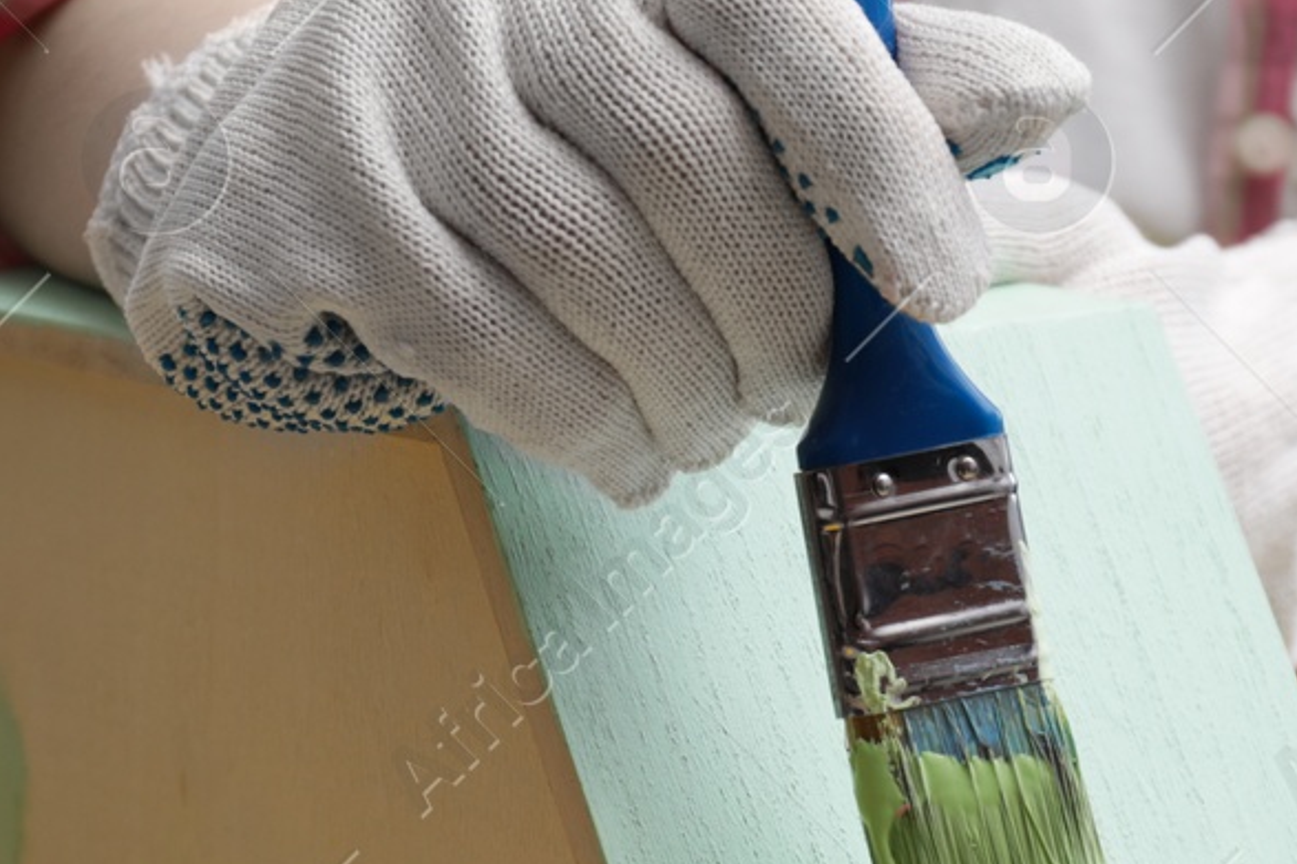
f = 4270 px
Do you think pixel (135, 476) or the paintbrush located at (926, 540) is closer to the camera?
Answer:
I'd say the paintbrush located at (926, 540).
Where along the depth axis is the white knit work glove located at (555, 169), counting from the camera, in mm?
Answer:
Maybe 590 mm.
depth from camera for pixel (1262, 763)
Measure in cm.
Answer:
67.6 cm or so.
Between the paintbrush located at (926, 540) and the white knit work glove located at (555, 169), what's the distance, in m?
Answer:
About 0.075 m, straight-line.
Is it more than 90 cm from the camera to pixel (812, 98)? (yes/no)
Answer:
no
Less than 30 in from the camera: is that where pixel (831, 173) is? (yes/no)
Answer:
yes
